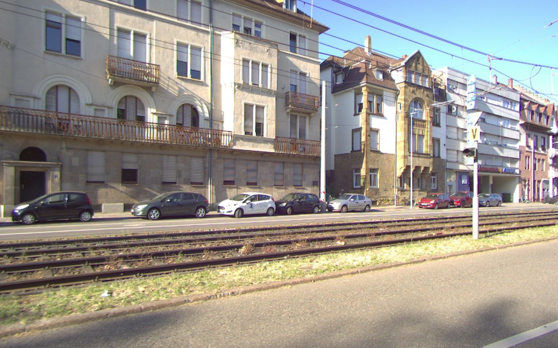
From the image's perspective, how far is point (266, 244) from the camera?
9.29 metres

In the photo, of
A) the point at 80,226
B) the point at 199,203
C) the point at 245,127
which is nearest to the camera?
the point at 80,226

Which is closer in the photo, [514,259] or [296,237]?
[514,259]

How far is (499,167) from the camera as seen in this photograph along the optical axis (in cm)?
5090

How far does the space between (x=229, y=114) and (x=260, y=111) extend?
9.29 feet

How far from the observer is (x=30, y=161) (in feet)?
62.0

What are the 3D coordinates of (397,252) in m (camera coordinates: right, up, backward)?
(2.55, -1.63, -7.53)

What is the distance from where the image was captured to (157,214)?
758 inches

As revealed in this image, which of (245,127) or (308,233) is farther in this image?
(245,127)

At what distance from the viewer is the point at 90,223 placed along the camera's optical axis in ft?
49.0

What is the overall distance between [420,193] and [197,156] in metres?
26.5

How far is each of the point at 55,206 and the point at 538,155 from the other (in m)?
69.4

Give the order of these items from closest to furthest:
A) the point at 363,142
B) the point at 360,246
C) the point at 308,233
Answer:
1. the point at 360,246
2. the point at 308,233
3. the point at 363,142

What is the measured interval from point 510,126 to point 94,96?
56081 millimetres

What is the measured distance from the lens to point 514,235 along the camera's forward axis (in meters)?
10.3

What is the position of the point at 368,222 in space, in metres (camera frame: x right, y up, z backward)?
(3.59, -1.91, -14.17)

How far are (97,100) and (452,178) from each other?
134 ft

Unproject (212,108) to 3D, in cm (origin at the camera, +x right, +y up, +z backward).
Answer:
(-491, 461, -2556)

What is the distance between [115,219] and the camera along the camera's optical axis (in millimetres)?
17023

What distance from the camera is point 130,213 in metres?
19.9

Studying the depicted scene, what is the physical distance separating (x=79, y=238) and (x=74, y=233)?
197 centimetres

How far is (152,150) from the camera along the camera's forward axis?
22999mm

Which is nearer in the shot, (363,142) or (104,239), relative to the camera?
(104,239)
